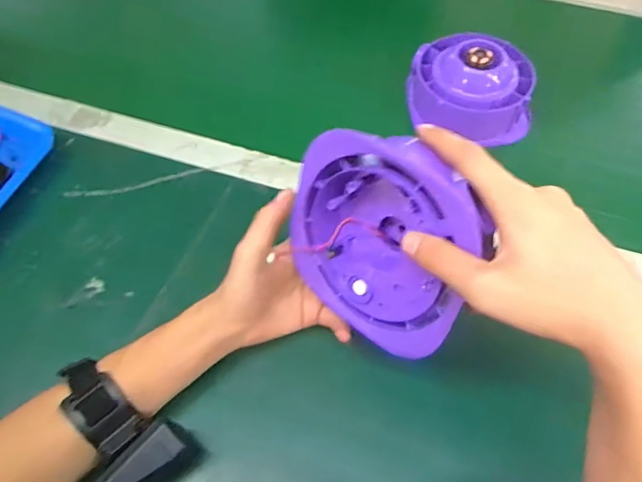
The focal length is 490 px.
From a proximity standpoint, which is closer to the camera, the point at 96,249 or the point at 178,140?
the point at 96,249

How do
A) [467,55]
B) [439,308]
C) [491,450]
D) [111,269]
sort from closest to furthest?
[439,308]
[491,450]
[111,269]
[467,55]

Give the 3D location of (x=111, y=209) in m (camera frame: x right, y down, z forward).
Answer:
(-0.213, -0.032, 0.504)

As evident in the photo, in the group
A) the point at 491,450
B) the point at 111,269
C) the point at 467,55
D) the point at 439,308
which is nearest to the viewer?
the point at 439,308

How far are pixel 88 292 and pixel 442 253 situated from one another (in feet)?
1.11

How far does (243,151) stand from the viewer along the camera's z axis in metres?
0.55

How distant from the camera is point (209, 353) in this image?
1.254 ft

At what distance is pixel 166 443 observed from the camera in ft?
1.14

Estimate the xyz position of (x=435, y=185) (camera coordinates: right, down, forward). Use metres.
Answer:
(0.065, -0.032, 0.276)

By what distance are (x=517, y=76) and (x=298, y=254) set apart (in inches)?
13.31

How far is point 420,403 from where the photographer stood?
37.9 cm

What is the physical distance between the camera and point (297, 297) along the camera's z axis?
404 mm

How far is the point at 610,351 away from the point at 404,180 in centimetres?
14.0

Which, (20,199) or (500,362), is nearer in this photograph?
(500,362)

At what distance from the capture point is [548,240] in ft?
0.81

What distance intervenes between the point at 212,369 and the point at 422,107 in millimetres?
370

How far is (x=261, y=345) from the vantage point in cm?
40.4

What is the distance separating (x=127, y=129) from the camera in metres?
0.56

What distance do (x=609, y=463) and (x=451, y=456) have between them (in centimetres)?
14.9

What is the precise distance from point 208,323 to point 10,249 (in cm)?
23.9

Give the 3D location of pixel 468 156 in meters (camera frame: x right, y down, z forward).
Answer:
(0.087, -0.050, 0.284)

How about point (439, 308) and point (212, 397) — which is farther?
point (212, 397)

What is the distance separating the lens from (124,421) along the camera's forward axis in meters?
0.36
